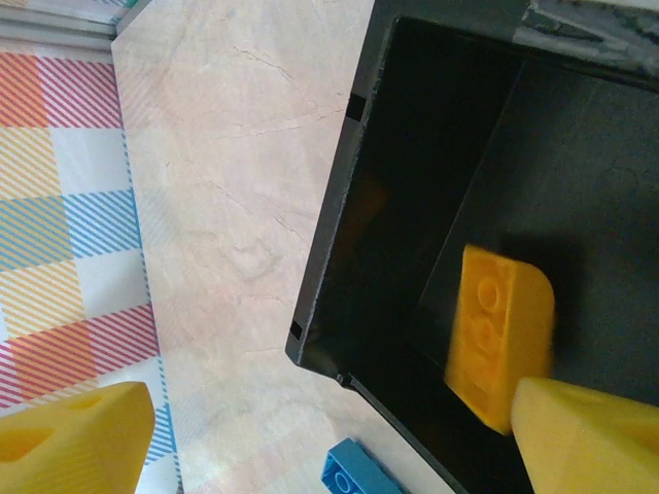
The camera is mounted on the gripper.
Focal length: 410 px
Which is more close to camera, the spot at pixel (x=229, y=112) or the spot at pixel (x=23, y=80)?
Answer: spot at pixel (x=229, y=112)
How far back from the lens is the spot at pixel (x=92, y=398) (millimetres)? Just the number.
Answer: 81
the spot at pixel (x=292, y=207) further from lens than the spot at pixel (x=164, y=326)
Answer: no
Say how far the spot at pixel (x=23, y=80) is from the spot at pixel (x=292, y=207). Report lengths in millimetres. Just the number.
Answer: 445
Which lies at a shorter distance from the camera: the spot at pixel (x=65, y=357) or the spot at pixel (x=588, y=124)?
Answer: spot at pixel (x=588, y=124)
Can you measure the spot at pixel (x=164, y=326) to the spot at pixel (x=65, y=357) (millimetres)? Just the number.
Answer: 150
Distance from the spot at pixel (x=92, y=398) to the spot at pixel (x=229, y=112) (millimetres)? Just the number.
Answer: 275
